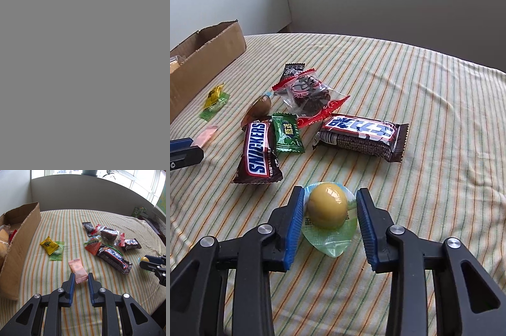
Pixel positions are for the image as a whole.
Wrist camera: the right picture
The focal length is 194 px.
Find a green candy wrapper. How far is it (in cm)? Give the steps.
Location: (287, 134)
Edge pixels: (275, 134), (299, 131)
Apparent span = √((299 − 275)² + (134 − 131)²) = 24 px
Actual span ≈ 2.2 cm
Distance from the camera = focal length × actual span ÷ apparent span = 194 × 2.2 ÷ 24 = 17.8 cm
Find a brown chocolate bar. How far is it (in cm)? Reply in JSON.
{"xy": [259, 153], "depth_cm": 15.1}
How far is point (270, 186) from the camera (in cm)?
15.1
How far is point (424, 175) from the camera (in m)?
0.143
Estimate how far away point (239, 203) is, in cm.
14.4
